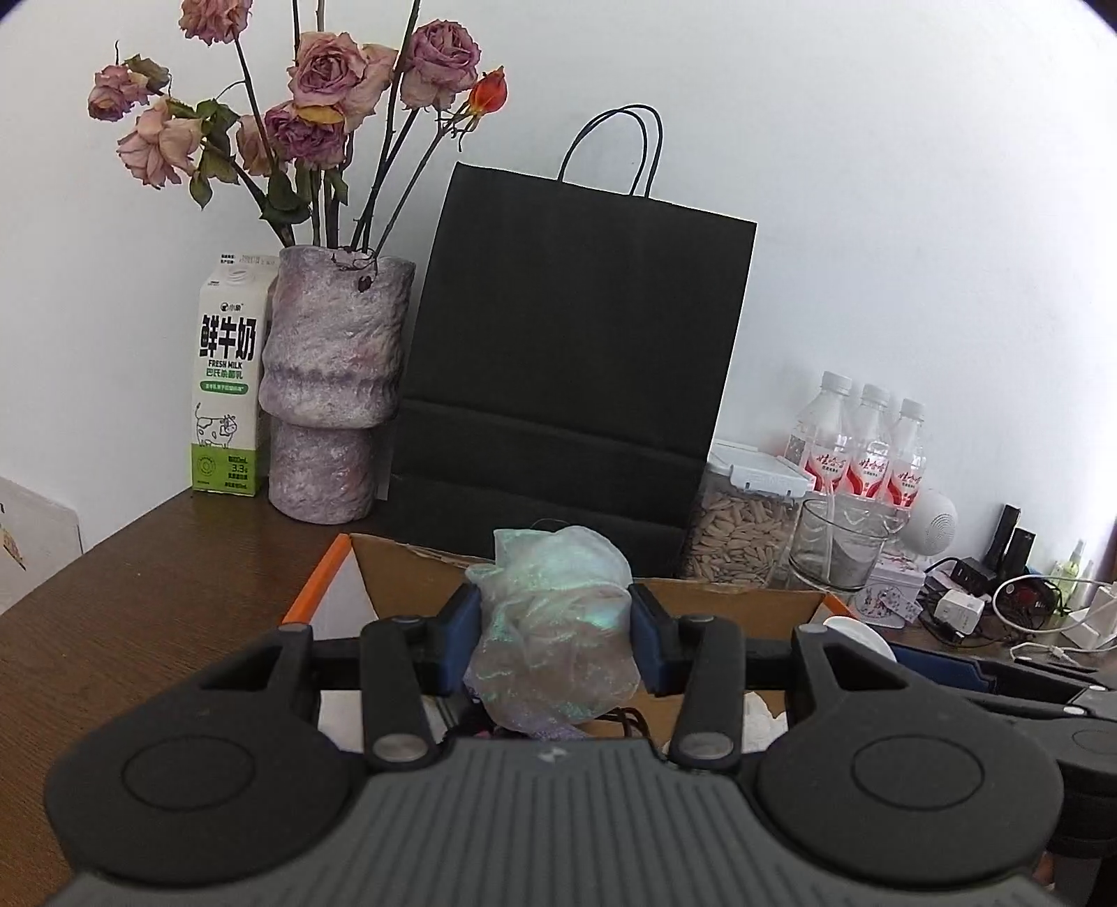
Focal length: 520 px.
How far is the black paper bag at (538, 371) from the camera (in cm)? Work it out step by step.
Real size ~ 25.2 cm
Edge pixels: (412, 346), (718, 409)
Size in pixels = sqrt((718 - 412)**2 + (409 - 346)**2) = 312 px
Distance from the camera = focal length * real size / size in pixels = 520 * 25.2 / 312 = 42.0 cm
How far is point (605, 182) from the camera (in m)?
0.46
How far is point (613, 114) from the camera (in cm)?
40.8
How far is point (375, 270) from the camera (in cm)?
37.5
